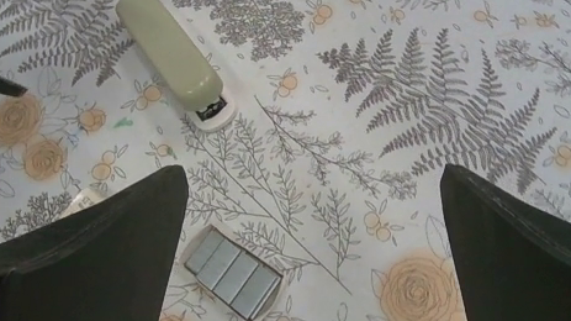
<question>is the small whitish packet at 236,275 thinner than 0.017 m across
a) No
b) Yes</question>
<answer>a</answer>
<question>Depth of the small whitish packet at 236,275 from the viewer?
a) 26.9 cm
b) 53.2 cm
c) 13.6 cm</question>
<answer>a</answer>
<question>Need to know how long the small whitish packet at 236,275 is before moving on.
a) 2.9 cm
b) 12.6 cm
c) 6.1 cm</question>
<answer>c</answer>
